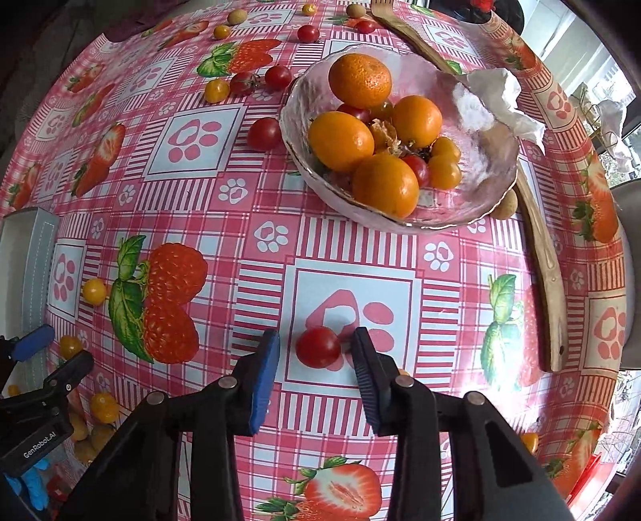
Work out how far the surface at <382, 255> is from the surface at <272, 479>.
About 153 mm
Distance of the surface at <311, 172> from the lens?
About 88 mm
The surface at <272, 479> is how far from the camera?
About 112 mm
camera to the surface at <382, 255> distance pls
About 132 mm
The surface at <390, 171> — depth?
About 103 mm
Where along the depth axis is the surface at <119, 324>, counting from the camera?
About 129 mm
